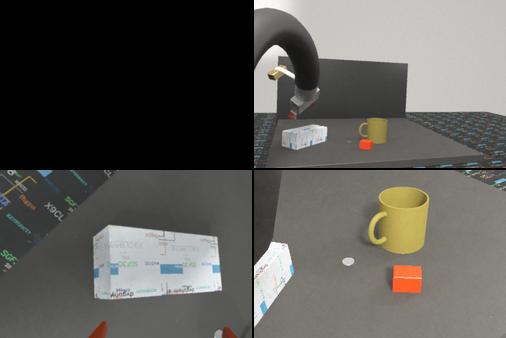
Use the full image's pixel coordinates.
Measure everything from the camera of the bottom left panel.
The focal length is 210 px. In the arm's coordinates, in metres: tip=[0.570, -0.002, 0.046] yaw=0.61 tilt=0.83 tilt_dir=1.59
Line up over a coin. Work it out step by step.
Coin: at (218, 335)
Where the gripper would land if lowered straight down: (101, 313)
Gap right in the image ≈ 0.203 m
Gap up in the image ≈ -0.036 m
Image right, in the arm's axes = (cos(yaw), sin(yaw)) = (cos(0.61), sin(0.61)) = (0.820, 0.573)
Image up, in the arm's axes = (-sin(yaw), cos(yaw)) = (-0.573, 0.820)
Move = gap right × image right + gap up × image up = 0.203 × (0.820, 0.573) + (-0.036) × (-0.573, 0.820) = (0.187, 0.087) m
Target = tip + move = (0.570, -0.002) + (0.187, 0.087) = (0.757, 0.085) m
Length of the move = √(0.187² + 0.087²) = 0.206 m
Lined up to begin with (within 0.02 m)? 0.206 ≥ 0.02, so no
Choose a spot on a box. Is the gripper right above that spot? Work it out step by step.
Box: at (153, 263)
Where the gripper would land if lowered straight down: (101, 313)
Gap right in the image ≈ 0.036 m
Gap up in the image ≈ 0.060 m
Image right, in the arm's axes = (cos(yaw), sin(yaw)) = (cos(0.61), sin(0.61)) = (0.820, 0.573)
Image up, in the arm's axes = (-sin(yaw), cos(yaw)) = (-0.573, 0.820)
Move = gap right × image right + gap up × image up = 0.036 × (0.820, 0.573) + 0.060 × (-0.573, 0.820) = (-0.005, 0.070) m
Target = tip + move = (0.570, -0.002) + (-0.005, 0.070) = (0.565, 0.068) m
Length of the move = √((-0.005)² + 0.070²) = 0.070 m
Lined up (within 0.02 m)? 0.070 ≥ 0.02, so no
